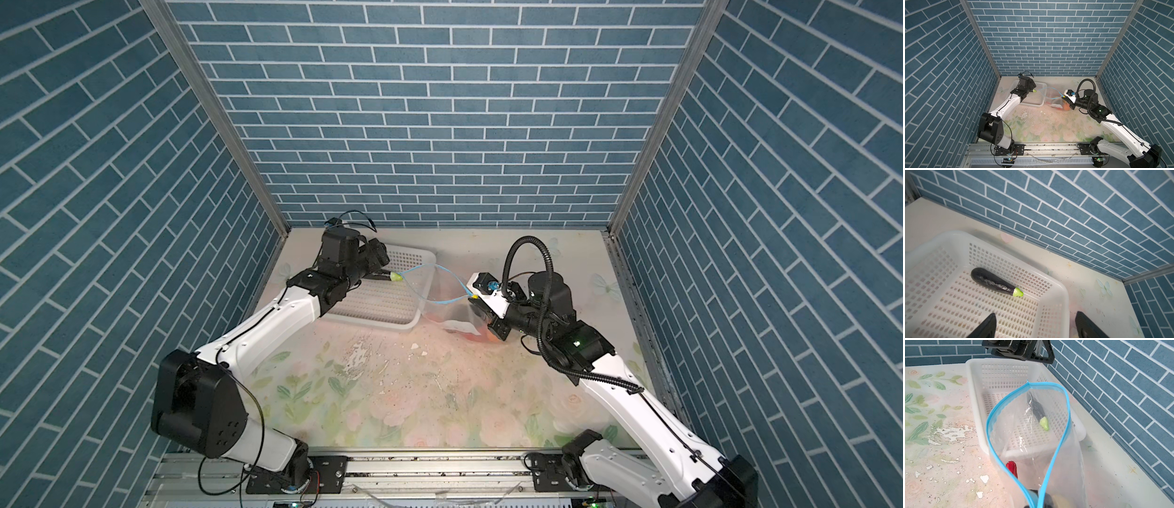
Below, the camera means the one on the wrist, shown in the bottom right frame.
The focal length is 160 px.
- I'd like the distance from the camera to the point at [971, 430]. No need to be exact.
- About 0.44m
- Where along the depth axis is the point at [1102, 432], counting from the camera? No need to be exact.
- About 0.59m
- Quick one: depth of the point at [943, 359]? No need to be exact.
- About 0.64m
